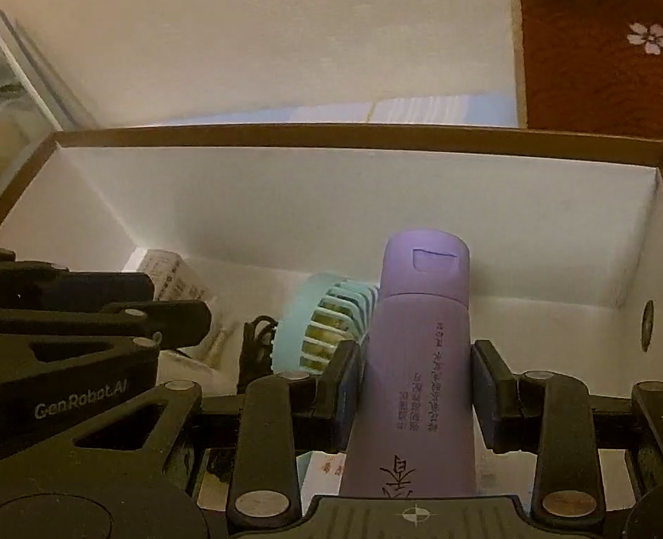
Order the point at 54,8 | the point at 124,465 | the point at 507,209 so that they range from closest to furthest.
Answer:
the point at 124,465 → the point at 507,209 → the point at 54,8

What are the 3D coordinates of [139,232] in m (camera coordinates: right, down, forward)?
(-0.138, -0.024, 0.357)

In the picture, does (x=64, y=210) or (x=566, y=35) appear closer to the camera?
(x=566, y=35)

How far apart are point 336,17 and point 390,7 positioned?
4.2cm

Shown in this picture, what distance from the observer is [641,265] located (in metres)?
0.19

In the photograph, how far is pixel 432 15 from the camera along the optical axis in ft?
1.10

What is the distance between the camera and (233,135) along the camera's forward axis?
0.773 feet

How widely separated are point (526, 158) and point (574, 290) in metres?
0.09

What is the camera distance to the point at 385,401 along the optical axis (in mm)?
120

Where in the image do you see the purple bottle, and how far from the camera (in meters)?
[417,359], 0.126 meters

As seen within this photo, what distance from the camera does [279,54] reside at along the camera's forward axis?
397 mm

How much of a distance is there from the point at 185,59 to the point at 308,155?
264 mm

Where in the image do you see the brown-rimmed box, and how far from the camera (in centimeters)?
(347, 137), 21.1 centimeters

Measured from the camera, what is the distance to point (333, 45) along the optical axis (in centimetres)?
37.9

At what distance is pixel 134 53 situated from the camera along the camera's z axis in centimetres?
42.7

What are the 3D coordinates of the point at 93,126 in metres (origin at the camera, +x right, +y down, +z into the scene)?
(-0.257, -0.144, 0.504)

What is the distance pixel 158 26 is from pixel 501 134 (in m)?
0.34

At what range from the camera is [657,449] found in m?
0.06

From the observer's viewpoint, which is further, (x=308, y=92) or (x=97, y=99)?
(x=97, y=99)
